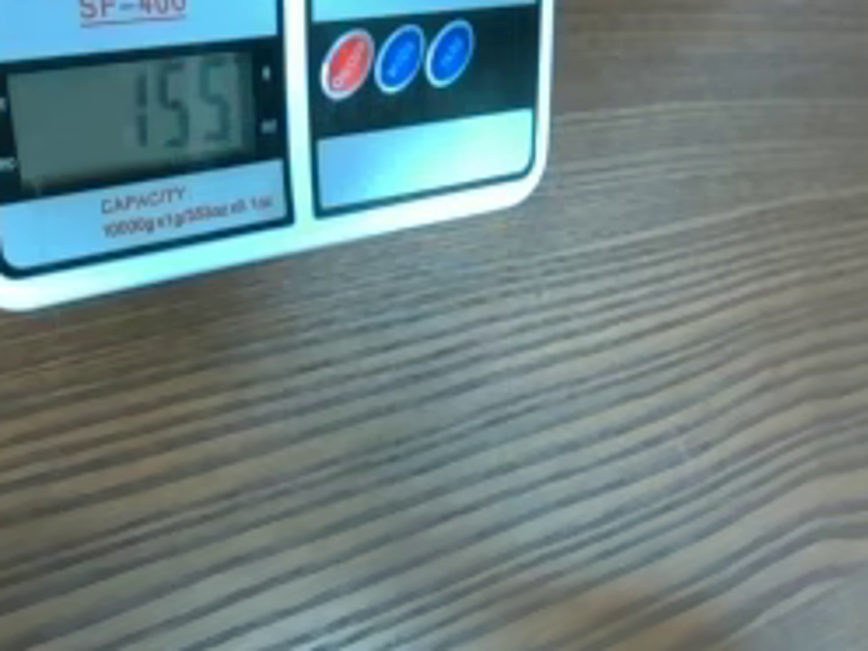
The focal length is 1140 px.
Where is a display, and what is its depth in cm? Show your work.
Location: (117, 120)
Edges: (126, 60), (138, 168)
Size in pixels = √((138 − 126)² + (168 − 60)²) = 109 px
Actual size ≈ 2.0 cm
Distance from the camera = focal length × actual size / size in pixels = 1140 × 2.0 / 109 = 20.9 cm
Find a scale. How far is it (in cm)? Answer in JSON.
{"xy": [232, 26], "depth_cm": 22.0}
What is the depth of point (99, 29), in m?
0.204
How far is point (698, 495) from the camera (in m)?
0.368
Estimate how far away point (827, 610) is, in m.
0.428
